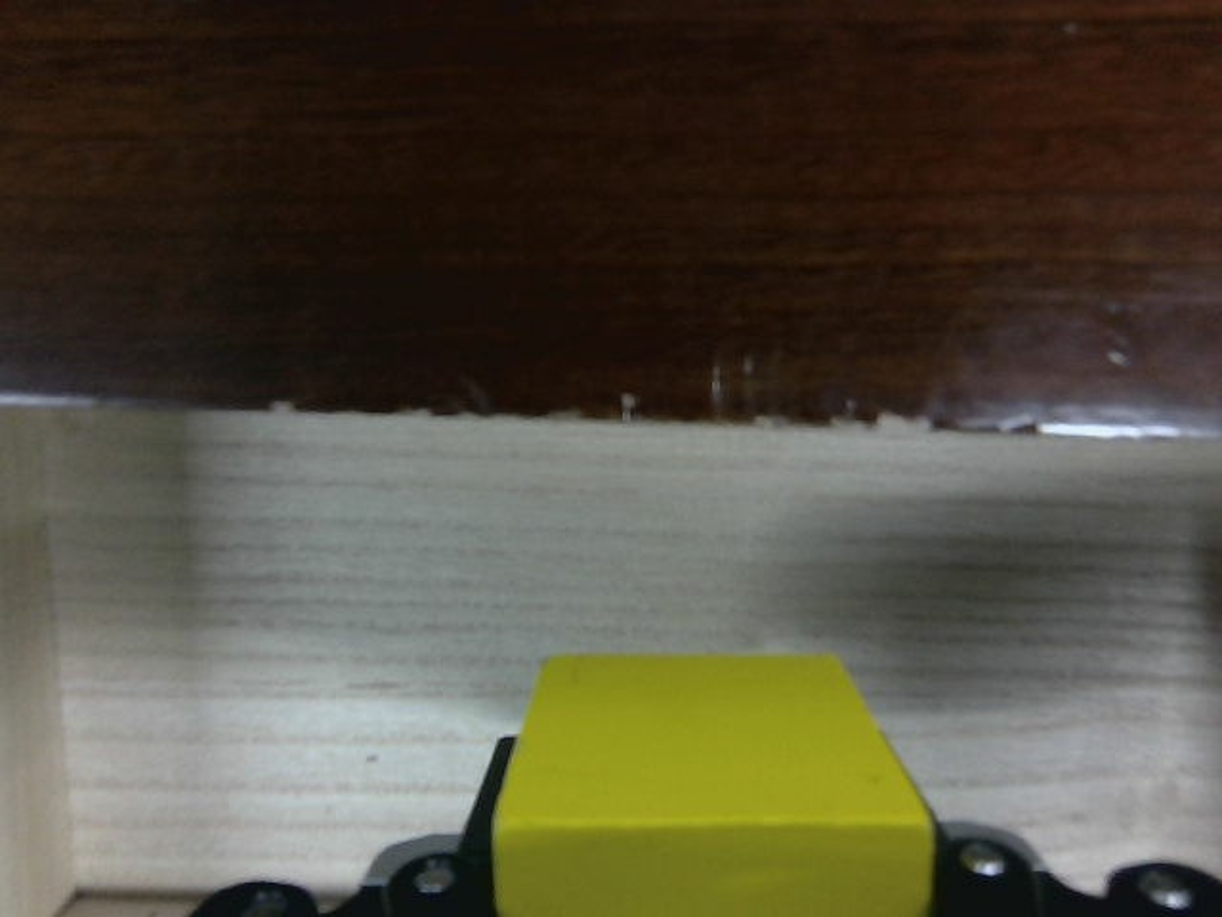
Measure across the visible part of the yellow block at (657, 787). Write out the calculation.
Physical span ≈ 5.1 cm
Edges: (503, 787), (913, 787)
Span in pixels = 913 - 503 = 410 px
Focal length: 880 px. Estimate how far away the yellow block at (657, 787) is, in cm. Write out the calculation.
Depth = focal length * physical span / span in pixels = 880 * 5.1 / 410 = 10.9 cm
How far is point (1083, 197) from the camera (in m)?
0.106
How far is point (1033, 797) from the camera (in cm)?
17.8
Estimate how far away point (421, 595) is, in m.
0.175
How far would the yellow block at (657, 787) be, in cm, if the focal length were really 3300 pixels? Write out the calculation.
Depth = focal length * physical span / span in pixels = 3300 * 5.1 / 410 = 41.0 cm
